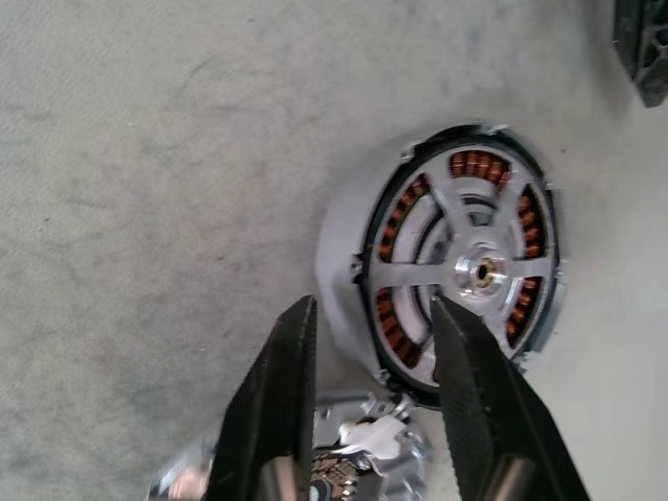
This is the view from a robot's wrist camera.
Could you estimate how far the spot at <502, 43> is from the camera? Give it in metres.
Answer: 0.167m
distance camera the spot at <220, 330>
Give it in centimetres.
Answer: 11.6cm
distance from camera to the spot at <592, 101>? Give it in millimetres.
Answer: 199mm
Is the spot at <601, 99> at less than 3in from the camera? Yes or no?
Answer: No
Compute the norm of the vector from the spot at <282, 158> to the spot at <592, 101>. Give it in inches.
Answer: 6.6in
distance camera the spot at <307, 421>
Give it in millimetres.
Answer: 72mm
